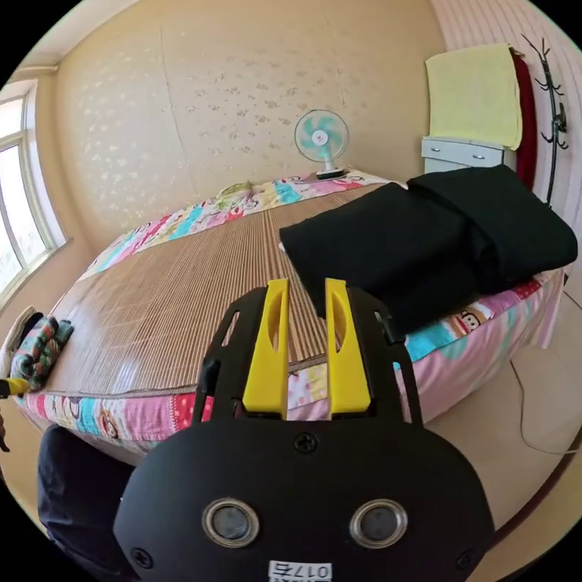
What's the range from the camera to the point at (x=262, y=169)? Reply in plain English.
Around 55.9 in.
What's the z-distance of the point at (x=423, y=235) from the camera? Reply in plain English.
10.8 in, roughly.
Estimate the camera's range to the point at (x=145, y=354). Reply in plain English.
Close to 14.2 in.
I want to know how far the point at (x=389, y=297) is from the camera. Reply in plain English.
The point at (x=389, y=297) sits about 10.6 in away.
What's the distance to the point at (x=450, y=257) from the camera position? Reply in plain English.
Around 10.0 in.
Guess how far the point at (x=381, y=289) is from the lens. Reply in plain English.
It's 10.7 in away.
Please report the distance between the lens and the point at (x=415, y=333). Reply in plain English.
10.5 in, roughly.
